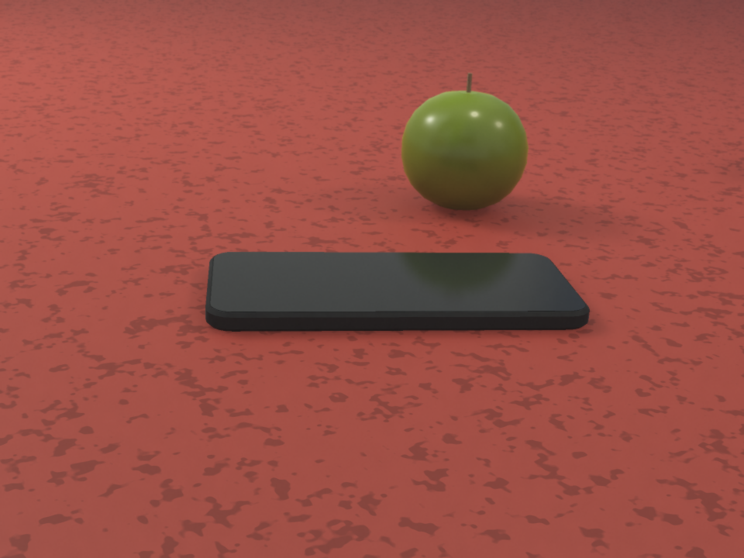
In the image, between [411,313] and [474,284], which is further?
[474,284]

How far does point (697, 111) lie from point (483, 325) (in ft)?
1.78

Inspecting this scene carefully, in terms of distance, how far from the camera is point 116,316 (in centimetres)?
42.7

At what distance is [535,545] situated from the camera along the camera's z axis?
28.9 cm

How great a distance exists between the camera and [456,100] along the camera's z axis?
56.3 centimetres

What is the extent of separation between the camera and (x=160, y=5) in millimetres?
1454

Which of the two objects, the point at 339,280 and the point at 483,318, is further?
the point at 339,280

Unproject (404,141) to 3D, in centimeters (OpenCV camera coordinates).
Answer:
(1.7, -7.5, 57.7)

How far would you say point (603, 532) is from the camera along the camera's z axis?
0.30 m

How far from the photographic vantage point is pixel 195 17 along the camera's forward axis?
1350mm

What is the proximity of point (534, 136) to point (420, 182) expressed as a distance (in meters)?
0.23

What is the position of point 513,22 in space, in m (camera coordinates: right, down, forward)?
(0.193, -0.351, 1.454)

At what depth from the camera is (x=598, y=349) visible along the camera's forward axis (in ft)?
1.36

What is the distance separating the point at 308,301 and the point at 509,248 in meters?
0.14

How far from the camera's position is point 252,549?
11.10 inches

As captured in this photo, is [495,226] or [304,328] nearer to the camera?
[304,328]

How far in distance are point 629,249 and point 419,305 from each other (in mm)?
156
